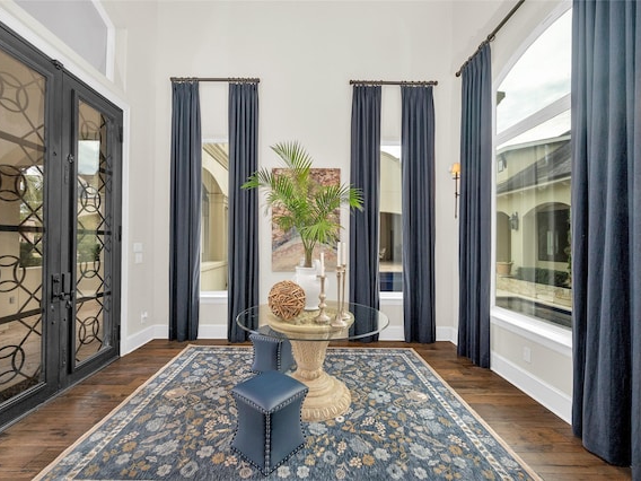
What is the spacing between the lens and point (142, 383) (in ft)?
8.37

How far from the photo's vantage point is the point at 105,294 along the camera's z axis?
116 inches

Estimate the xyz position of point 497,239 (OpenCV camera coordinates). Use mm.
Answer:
(1926, -7, 3208)

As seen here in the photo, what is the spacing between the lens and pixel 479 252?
10.3 ft

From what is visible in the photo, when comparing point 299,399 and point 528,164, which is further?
point 528,164

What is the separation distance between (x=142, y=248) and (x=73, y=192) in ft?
3.73

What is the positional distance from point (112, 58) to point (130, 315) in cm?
294

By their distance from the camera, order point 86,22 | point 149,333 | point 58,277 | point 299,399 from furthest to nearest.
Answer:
point 149,333 > point 86,22 > point 58,277 > point 299,399

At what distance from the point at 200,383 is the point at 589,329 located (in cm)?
296

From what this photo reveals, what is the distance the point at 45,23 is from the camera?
7.62ft

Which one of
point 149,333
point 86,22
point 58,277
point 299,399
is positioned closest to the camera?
point 299,399

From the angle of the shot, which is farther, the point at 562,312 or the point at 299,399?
the point at 562,312

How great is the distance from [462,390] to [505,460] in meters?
0.85

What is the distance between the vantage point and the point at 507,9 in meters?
2.87

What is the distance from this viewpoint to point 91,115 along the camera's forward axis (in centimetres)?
273

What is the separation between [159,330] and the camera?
369cm

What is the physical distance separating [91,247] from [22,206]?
30.5 inches

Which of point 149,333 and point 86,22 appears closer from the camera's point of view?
point 86,22

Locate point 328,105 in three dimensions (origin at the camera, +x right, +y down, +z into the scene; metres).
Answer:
(0.10, -1.82, 3.84)

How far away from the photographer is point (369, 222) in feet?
12.3

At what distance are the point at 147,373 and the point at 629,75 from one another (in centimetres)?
428

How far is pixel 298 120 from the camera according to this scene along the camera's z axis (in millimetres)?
3820

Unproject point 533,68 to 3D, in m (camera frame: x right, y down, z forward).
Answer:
(2.00, -1.63, 2.78)
